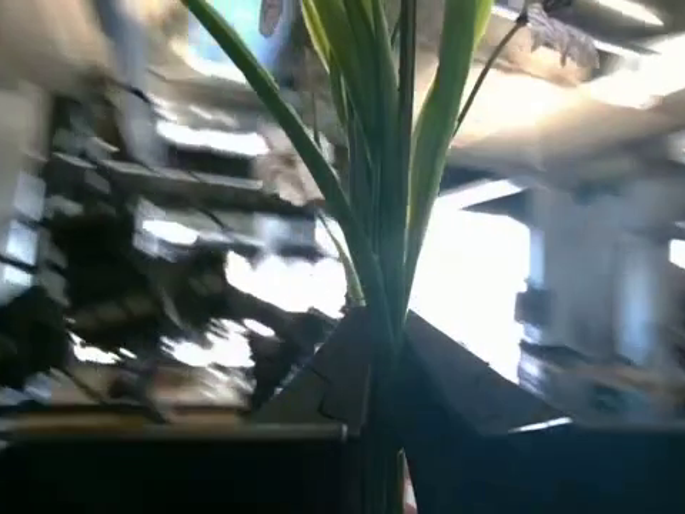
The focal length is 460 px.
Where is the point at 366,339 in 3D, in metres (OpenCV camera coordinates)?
(0.004, 0.015, 0.087)

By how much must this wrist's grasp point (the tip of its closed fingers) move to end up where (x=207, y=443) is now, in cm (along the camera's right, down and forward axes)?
(-2.1, -0.4, -7.5)

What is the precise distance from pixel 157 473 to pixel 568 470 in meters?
0.032

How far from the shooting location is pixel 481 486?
54mm

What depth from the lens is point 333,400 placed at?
6.4cm

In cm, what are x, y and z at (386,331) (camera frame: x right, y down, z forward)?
(0.9, 1.5, 9.5)

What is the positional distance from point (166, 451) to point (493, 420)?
0.041 meters

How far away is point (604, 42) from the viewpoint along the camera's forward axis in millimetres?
2449

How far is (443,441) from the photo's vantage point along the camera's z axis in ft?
0.217

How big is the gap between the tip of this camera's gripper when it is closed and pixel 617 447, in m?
0.075

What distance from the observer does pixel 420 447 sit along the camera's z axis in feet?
0.255

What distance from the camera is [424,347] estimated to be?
0.082m

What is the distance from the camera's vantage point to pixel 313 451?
0.112 feet

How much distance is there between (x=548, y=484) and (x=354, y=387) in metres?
0.032

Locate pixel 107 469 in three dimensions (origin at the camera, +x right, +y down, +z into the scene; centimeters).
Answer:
(-1.7, 1.6, 3.4)

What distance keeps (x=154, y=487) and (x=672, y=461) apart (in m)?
0.039

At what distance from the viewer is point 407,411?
0.276 ft

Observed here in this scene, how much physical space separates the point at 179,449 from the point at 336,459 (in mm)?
12

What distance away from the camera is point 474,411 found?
61 mm
